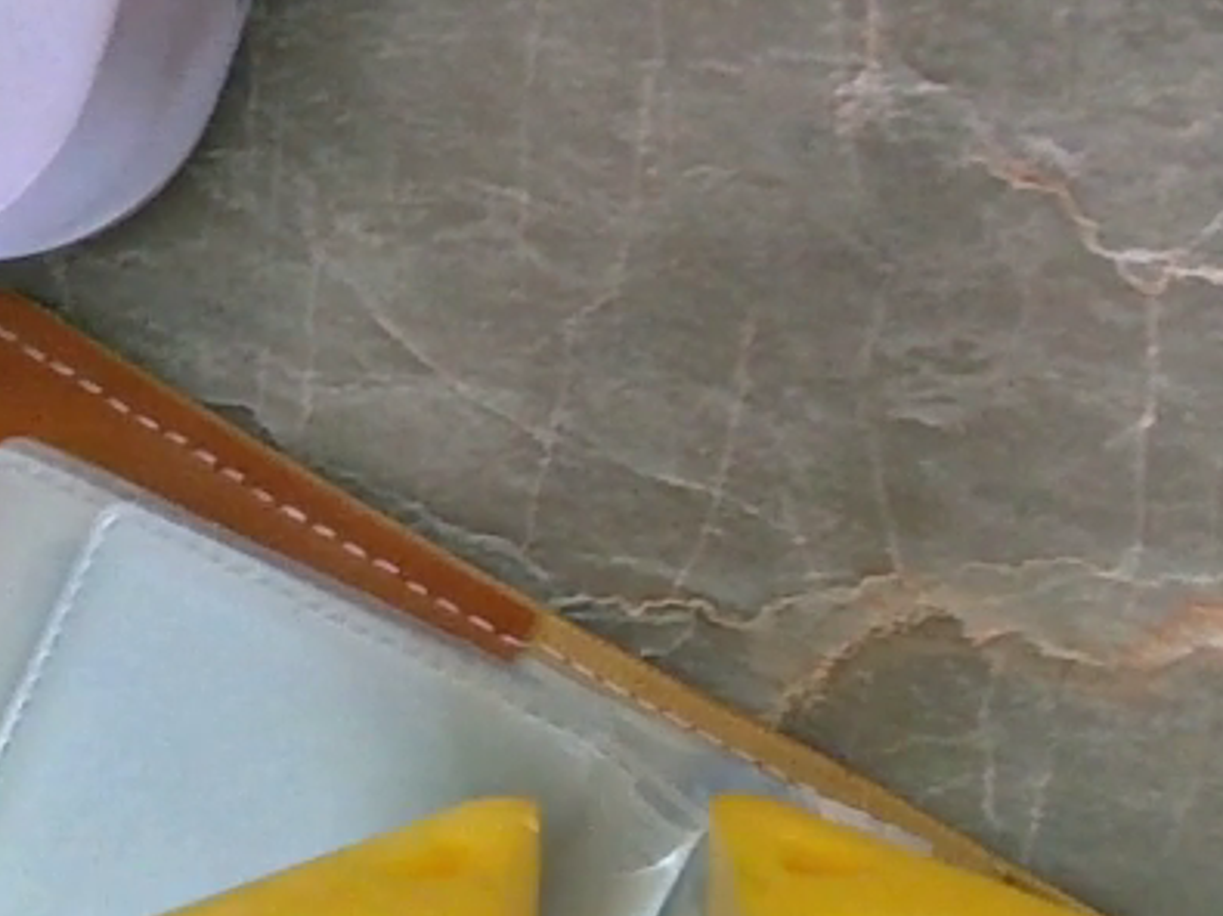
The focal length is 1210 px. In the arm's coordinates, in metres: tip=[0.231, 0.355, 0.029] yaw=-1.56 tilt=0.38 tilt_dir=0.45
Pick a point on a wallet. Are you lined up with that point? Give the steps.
Wallet: pixel (137, 673)
Going straight down, the gripper lands at: (627, 856)
Gap right in the image ~ -0.038 m
Gap up in the image ~ 0.014 m
Image right, in the arm's axes = (cos(yaw), sin(yaw)) = (cos(-1.56), sin(-1.56)) = (0.011, -1.000)
Image up, in the arm's axes = (-sin(yaw), cos(yaw)) = (1.000, 0.011)
Move = gap right * image right + gap up * image up = -0.038 * (0.011, -1.000) + 0.014 * (1.000, 0.011) = (0.014, 0.038) m
New position = tip + move = (0.231, 0.355) + (0.014, 0.038) = (0.245, 0.393) m
Distance to move = sqrt(0.014**2 + 0.038**2) = 0.040 m
Lined up (within 0.02 m)? 0.040 >= 0.02, so no
